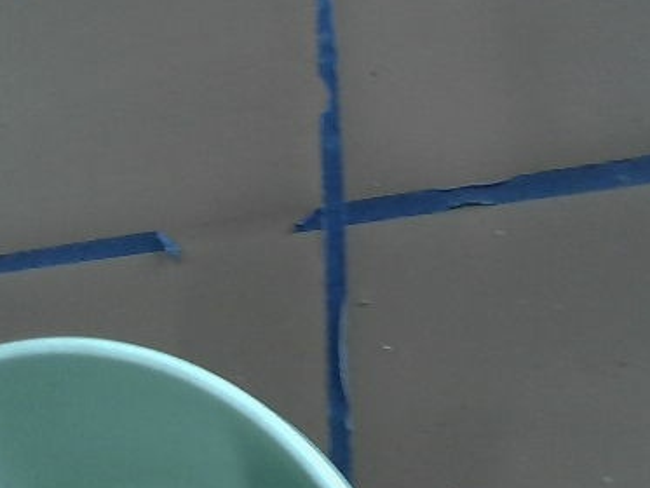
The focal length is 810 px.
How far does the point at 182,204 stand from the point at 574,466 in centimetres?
20.1

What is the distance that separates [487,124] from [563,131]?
0.096 ft

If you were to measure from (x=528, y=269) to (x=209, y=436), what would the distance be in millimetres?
149

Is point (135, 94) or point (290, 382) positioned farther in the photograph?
point (135, 94)

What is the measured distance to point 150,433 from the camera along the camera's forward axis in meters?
0.187

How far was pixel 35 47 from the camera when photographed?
431 mm

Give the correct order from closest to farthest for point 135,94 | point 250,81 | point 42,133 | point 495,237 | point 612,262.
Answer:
point 612,262 < point 495,237 < point 250,81 < point 135,94 < point 42,133

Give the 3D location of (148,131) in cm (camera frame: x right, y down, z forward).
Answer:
(-8.3, -5.3, 38.4)

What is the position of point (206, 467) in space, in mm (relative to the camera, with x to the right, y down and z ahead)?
(-28, 53, 190)

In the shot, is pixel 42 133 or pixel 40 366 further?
pixel 42 133

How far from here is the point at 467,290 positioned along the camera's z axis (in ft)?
0.981

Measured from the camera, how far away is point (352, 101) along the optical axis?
0.335m

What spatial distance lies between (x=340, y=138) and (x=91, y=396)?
0.182 metres

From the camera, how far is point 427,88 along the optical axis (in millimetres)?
321

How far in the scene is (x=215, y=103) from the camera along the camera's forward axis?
1.210 feet

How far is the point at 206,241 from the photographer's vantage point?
0.359m

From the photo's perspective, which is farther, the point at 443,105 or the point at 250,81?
the point at 250,81

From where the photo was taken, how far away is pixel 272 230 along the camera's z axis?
34.3 centimetres

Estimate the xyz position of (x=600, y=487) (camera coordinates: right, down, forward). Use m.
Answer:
(0.092, 0.082, 0.266)

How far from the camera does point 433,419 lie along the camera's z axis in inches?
11.69

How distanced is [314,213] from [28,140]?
17.7 cm

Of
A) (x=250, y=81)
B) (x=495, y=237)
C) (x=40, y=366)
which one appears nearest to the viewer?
(x=40, y=366)
